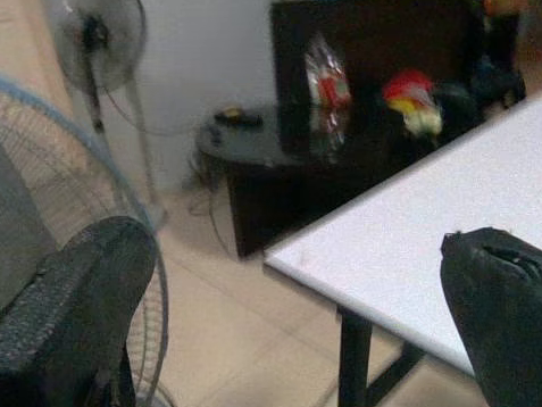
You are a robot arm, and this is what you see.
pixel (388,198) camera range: 21.9in.
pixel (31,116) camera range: 13.5in.
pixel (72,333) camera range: 2.5in.
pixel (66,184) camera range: 14.4in.
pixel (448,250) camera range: 3.7in.
